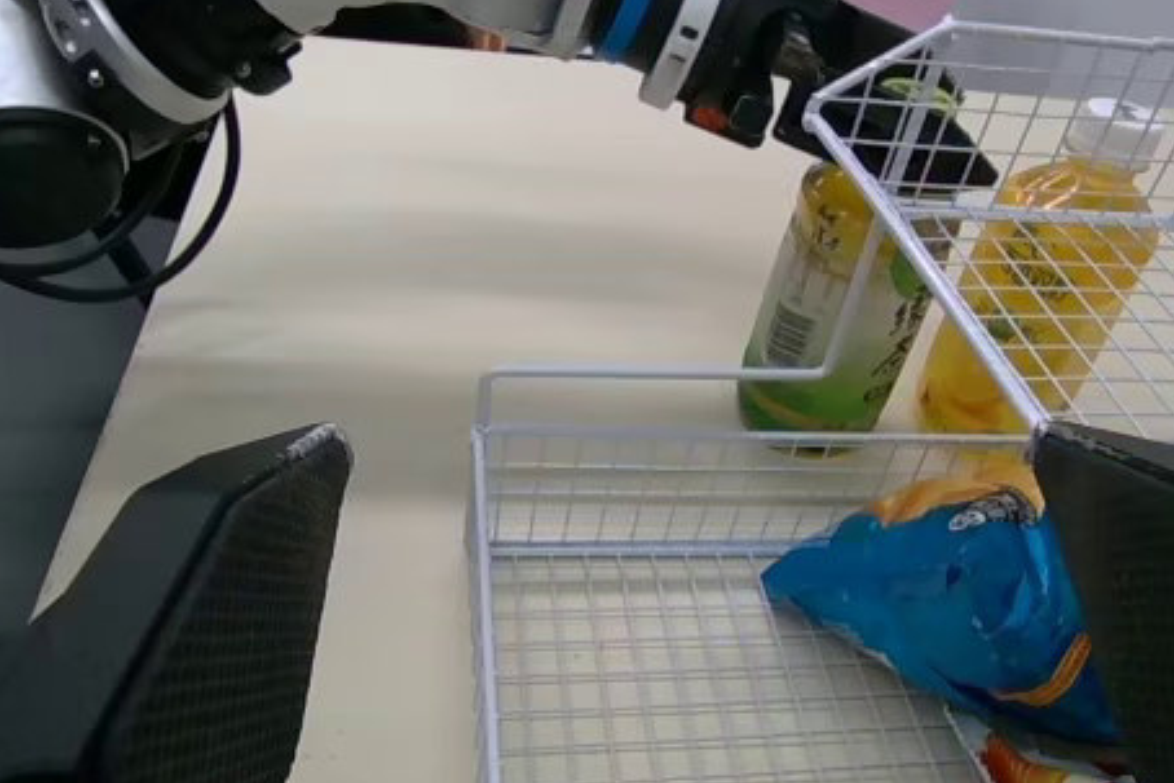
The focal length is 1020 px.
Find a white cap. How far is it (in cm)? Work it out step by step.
Position in the image: (1113, 130)
Endpoints: (1072, 120), (1157, 145)
Size in pixels = sqrt((1157 - 1072)^2 + (145 - 120)^2) = 89 px
Physical size ≈ 3.1 cm
Distance = focal length * physical size / size in pixels = 1020 * 3.1 / 89 = 35.5 cm
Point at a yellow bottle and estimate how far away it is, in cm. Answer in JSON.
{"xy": [1048, 280], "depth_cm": 39.7}
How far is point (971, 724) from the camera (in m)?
0.32
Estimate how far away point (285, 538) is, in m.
0.08
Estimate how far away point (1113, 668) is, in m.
0.09
